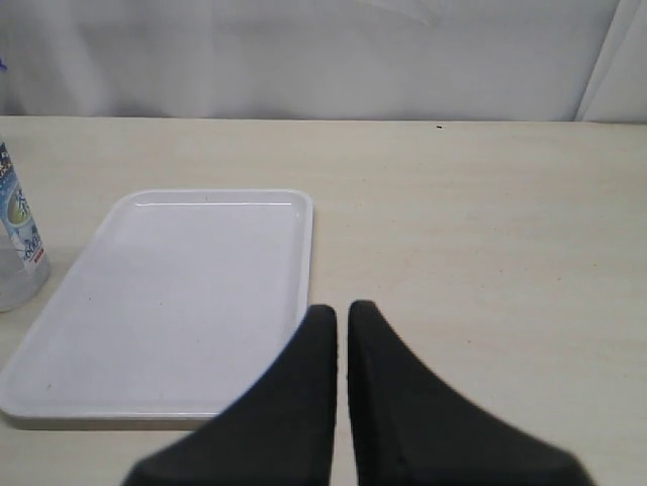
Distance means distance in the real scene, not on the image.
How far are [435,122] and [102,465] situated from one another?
0.550 metres

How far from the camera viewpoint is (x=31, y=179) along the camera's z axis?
0.575 m

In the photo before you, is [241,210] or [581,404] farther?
[241,210]

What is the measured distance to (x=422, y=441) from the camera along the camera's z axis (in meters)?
0.060

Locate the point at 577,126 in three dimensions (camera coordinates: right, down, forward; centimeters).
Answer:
(33.2, -12.6, 65.4)

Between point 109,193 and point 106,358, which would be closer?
point 106,358

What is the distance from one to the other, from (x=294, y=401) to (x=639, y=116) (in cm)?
73.0

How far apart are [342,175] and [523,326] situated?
263 mm

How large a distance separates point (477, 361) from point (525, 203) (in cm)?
22.3

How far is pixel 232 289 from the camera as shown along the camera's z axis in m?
0.410

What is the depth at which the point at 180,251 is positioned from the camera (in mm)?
452

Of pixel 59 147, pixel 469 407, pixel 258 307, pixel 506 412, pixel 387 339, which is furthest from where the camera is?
pixel 59 147

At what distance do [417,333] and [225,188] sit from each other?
0.277 m

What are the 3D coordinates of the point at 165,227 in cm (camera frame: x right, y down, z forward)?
(-15.2, 0.4, 48.3)

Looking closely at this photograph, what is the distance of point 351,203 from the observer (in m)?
0.513

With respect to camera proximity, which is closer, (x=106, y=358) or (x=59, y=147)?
(x=106, y=358)

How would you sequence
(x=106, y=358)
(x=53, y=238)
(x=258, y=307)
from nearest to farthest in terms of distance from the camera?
(x=106, y=358), (x=258, y=307), (x=53, y=238)

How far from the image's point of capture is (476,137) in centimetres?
63.5

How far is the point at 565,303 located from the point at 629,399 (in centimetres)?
8.6

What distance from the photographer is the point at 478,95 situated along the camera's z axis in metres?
0.674

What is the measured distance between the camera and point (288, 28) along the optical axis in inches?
25.13

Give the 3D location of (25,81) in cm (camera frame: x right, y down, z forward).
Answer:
(-42.2, -20.1, 71.6)

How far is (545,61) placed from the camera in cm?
64.3
